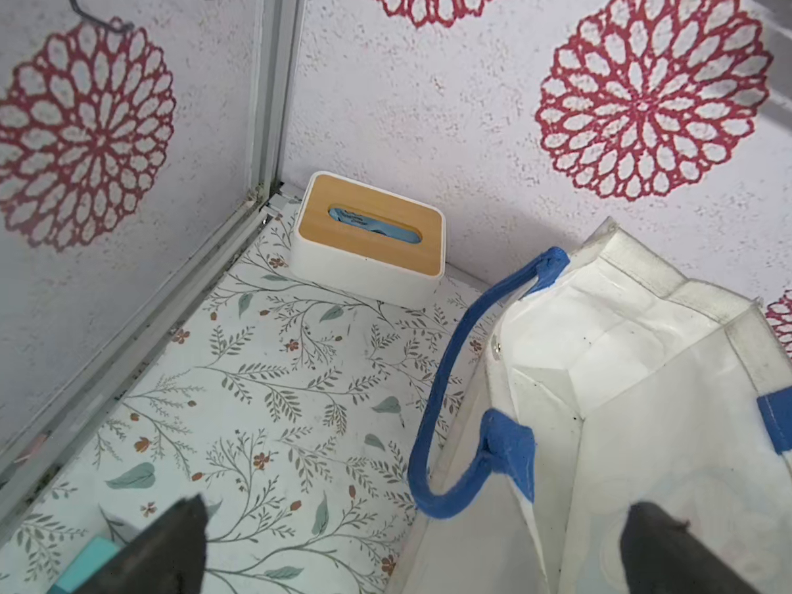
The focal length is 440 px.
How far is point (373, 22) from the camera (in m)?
0.460
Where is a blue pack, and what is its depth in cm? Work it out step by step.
Position in the image: (372, 227)
Edge pixels: (328, 210), (421, 241)
Size in the image = √((421 − 328)² + (241 − 210)²) = 98 px
Real size ≈ 11.7 cm
Depth = focal length × real size / size in the image = 440 × 11.7 / 98 = 52.5 cm
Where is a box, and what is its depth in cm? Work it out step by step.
Position in the image: (365, 274)
Edge pixels: (296, 219), (445, 268)
Size in the image = √((445 − 296)² + (268 − 219)²) = 157 px
Real size ≈ 17.8 cm
Depth = focal length × real size / size in the image = 440 × 17.8 / 157 = 49.9 cm
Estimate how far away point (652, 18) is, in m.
0.390
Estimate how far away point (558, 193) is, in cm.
52.3
